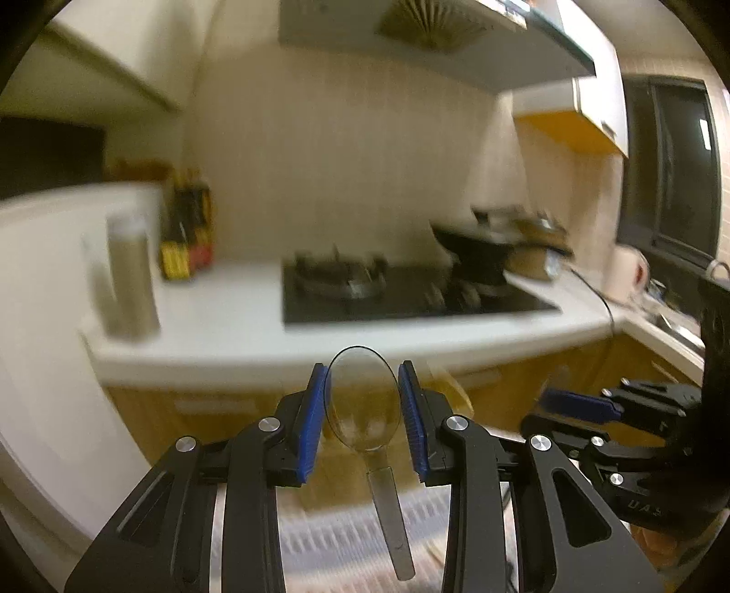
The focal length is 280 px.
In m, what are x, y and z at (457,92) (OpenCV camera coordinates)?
(0.356, -0.807, 0.812)

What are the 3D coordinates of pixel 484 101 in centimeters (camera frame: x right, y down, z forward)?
(48.6, -81.7, 84.9)

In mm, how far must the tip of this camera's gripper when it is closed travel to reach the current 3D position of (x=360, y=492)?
222

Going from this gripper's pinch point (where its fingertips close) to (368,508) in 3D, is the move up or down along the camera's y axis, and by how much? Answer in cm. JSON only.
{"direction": "down", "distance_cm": 21.7}

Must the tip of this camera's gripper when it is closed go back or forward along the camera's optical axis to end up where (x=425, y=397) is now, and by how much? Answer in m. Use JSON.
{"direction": "back", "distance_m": 0.039}

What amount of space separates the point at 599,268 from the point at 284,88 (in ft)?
5.563

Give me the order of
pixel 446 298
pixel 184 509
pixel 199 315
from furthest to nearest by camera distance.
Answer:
pixel 446 298 → pixel 199 315 → pixel 184 509

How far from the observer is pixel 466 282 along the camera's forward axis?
775 mm

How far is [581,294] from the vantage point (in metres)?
0.856

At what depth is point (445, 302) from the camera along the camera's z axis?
0.622 m

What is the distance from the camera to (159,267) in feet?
1.880

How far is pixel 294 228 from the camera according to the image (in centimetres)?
87.0

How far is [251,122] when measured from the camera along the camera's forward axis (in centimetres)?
69.2

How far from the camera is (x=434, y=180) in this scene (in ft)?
3.068

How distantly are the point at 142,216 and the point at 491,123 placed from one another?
119.9 cm

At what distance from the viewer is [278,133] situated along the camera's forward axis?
0.733 m

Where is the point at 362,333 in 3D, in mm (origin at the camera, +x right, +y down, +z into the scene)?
(-3, 51, 465)

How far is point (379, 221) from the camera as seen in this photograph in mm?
940

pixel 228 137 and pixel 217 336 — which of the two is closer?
pixel 217 336

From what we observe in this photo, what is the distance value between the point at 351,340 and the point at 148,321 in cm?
33.4

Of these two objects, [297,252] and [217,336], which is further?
[297,252]

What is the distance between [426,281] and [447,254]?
367 mm

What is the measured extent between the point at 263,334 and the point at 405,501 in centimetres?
32.4

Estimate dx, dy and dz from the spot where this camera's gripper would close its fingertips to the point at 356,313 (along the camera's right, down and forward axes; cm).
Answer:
(-1.5, -1.6, 40.1)

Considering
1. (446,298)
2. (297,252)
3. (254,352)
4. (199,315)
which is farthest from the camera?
(297,252)

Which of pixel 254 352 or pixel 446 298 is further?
pixel 446 298

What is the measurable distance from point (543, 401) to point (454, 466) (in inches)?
5.09
